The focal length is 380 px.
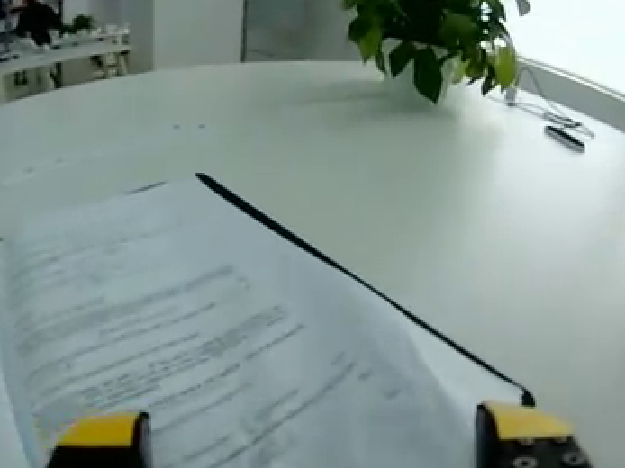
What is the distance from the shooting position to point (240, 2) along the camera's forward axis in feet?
8.293

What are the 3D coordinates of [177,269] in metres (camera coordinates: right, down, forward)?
(-0.079, 0.020, 0.210)

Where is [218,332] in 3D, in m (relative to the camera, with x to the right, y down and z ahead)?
(-0.045, 0.047, 0.172)

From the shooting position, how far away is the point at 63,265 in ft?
0.646

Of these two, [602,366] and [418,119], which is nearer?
[602,366]

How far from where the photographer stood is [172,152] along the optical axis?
387 mm

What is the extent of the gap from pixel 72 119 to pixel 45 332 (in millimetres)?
490

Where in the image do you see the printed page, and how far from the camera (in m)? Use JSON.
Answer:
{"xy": [222, 350], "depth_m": 0.163}

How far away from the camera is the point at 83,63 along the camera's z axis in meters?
3.608

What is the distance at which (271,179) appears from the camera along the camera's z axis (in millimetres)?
344

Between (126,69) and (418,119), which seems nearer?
(418,119)

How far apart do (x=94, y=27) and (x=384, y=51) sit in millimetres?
5631

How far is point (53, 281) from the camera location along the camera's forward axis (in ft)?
0.601

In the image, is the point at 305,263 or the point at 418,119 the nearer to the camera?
the point at 305,263

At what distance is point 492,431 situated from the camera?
8.1cm

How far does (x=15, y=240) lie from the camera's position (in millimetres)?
210

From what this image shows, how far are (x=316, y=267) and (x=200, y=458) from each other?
0.130m

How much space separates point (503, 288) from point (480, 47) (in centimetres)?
61.6
